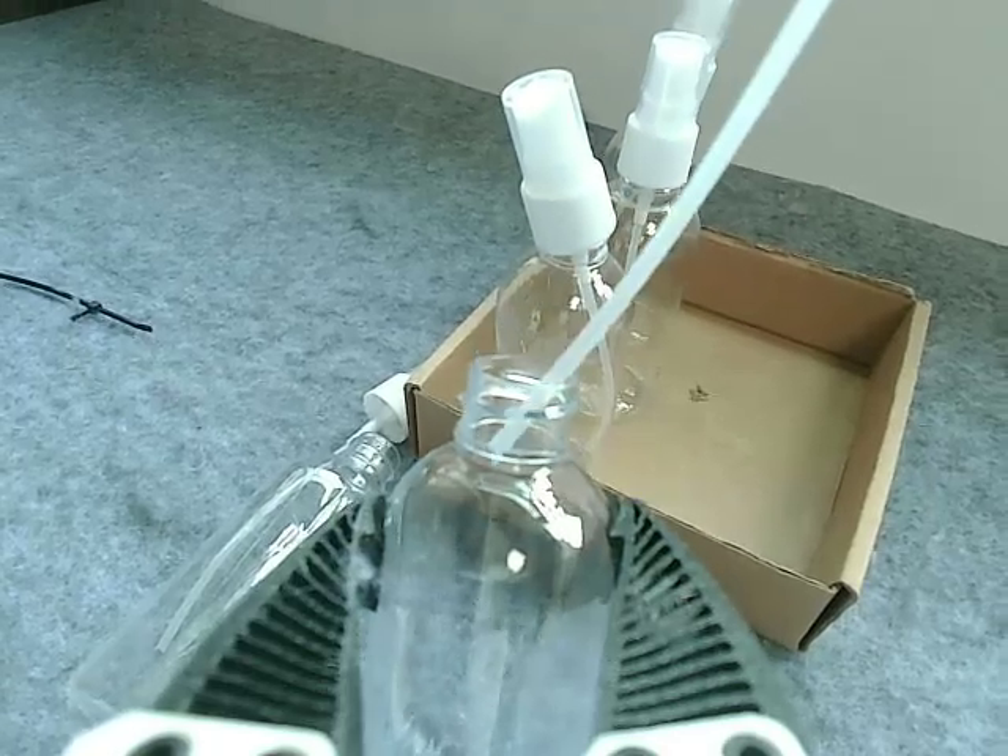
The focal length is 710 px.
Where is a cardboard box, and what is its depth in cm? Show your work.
Pixel: (882, 410)
Edge pixels: (639, 407), (892, 480)
Span in pixels = sqrt((892 - 639)**2 + (480 - 407)**2) = 263 px
Real span ~ 10.1 cm
Depth = focal length * real span / span in pixels = 710 * 10.1 / 263 = 27.3 cm
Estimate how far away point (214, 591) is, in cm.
22.9
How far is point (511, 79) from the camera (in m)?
0.505
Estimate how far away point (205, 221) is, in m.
0.381
